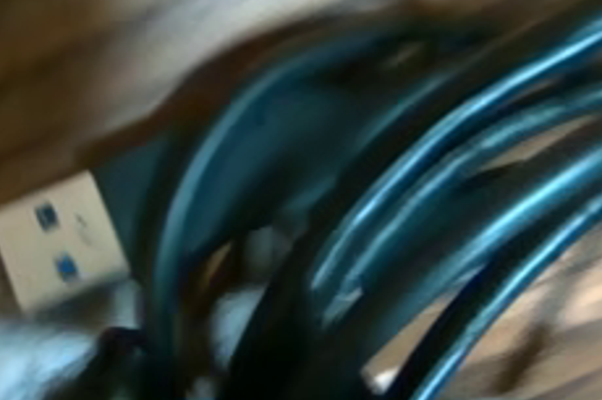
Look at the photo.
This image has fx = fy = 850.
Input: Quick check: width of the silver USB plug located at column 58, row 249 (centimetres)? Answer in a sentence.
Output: A gripper closing on the silver USB plug located at column 58, row 249 needs an opening of about 1.3 cm.
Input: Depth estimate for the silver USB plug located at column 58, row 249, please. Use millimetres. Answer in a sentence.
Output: The range from the camera to the silver USB plug located at column 58, row 249 is 98 mm.
